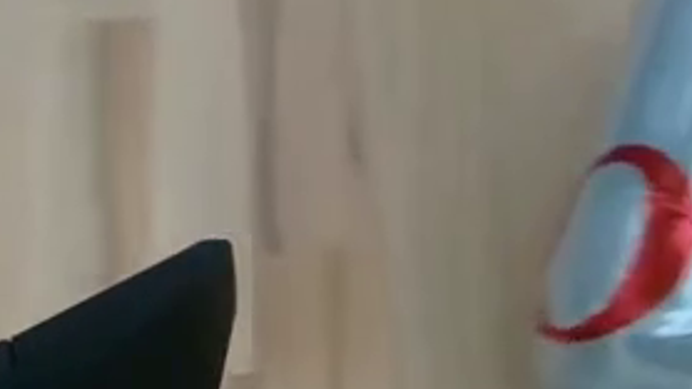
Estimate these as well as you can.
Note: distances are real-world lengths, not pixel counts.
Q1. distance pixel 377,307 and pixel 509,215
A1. 14.9 cm

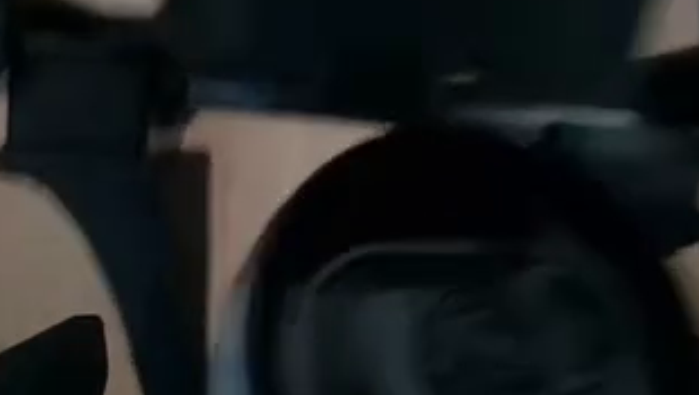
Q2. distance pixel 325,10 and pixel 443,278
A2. 4.4 cm

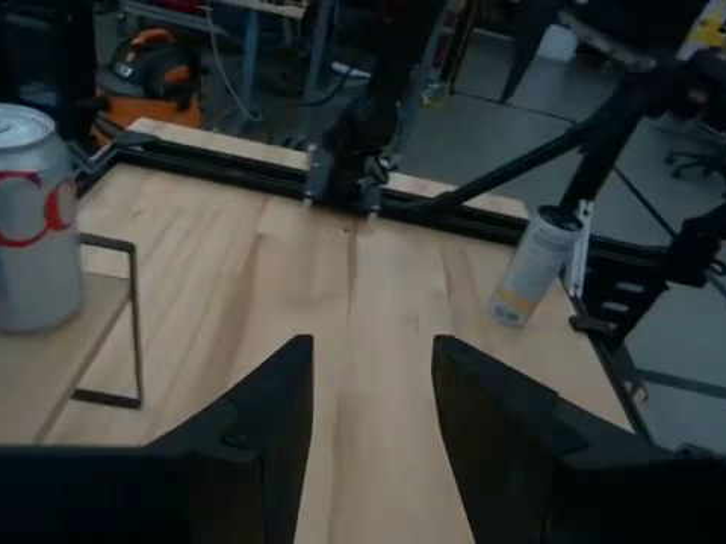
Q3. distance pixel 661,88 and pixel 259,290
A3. 44.7 cm

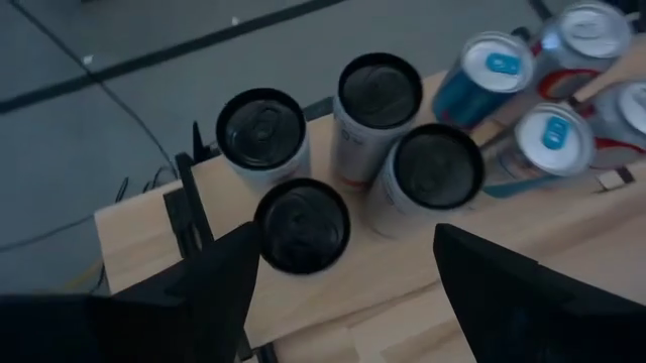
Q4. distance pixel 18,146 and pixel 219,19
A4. 104.3 cm

